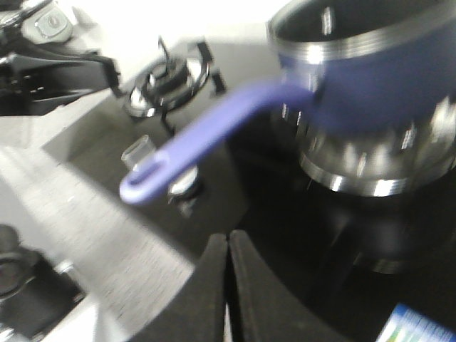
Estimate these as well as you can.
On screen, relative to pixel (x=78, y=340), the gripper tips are higher.
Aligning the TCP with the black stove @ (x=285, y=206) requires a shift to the right.
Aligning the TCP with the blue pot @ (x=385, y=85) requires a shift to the right.
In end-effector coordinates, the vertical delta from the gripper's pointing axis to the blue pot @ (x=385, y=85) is 3 centimeters up.
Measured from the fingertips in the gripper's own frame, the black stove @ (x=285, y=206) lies 6 centimeters right, 10 centimeters down and 23 centimeters forward.
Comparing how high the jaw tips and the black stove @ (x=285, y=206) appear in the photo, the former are lower.
